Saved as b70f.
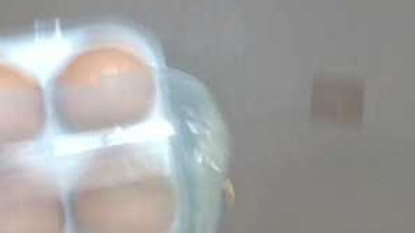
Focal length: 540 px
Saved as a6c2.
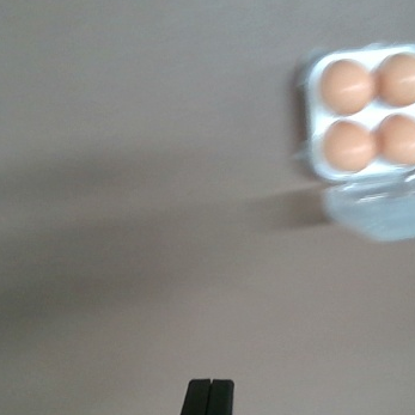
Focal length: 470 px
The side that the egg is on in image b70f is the left.
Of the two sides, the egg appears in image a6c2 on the right.
